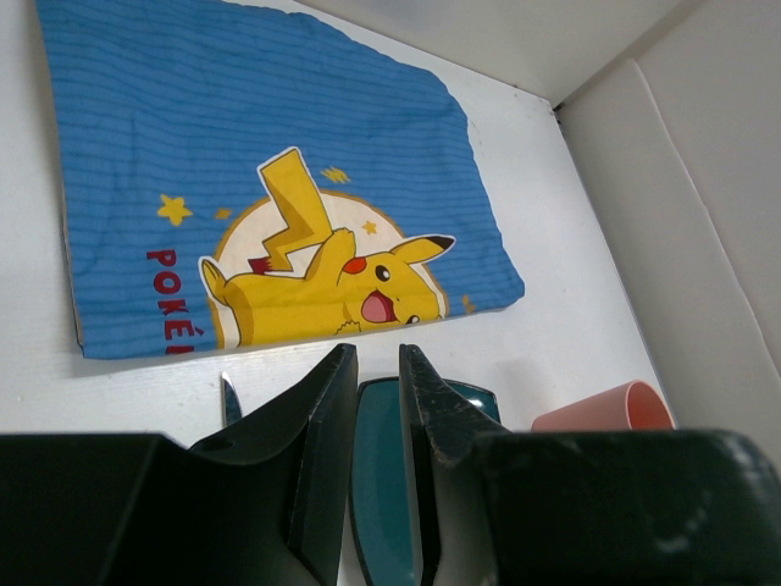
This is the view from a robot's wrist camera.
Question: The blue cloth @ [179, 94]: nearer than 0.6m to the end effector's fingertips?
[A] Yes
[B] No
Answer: A

